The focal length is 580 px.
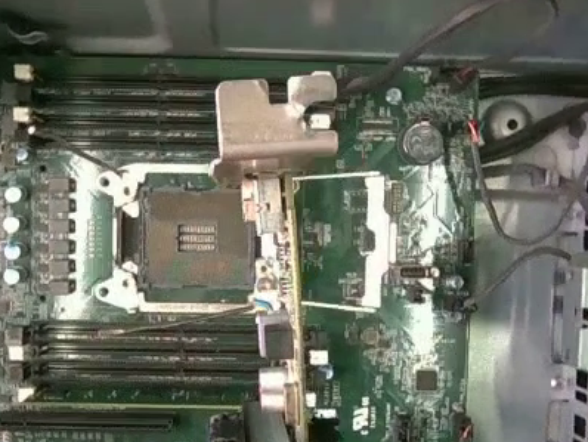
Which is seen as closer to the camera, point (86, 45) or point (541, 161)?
point (86, 45)

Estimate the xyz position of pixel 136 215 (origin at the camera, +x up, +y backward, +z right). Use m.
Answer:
(0.003, -0.290, -0.080)

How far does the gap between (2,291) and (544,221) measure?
291 millimetres

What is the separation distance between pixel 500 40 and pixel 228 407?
0.215 meters

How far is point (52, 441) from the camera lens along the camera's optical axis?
284mm

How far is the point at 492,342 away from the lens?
32.6 centimetres

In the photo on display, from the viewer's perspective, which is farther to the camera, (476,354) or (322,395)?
(476,354)

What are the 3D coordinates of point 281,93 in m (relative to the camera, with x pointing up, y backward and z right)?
(0.063, -0.298, -0.007)

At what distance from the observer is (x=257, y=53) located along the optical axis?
29.4 centimetres

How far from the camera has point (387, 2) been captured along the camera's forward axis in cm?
23.6

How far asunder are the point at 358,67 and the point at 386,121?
31 millimetres

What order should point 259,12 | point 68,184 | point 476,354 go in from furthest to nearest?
point 476,354 > point 68,184 > point 259,12

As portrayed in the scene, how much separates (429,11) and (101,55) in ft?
0.525

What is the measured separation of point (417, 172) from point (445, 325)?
0.081 m

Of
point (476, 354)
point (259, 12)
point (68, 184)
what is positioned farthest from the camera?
point (476, 354)

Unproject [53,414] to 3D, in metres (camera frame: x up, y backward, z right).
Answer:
(-0.099, -0.282, -0.123)

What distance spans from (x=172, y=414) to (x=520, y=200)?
22.0 centimetres

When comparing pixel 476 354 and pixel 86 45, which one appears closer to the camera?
pixel 86 45

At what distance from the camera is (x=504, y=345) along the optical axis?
1.073ft

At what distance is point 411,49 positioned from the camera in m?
0.242

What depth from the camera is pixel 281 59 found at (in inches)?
11.76

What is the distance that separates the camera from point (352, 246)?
0.304 meters

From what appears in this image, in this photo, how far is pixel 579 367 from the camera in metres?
0.231
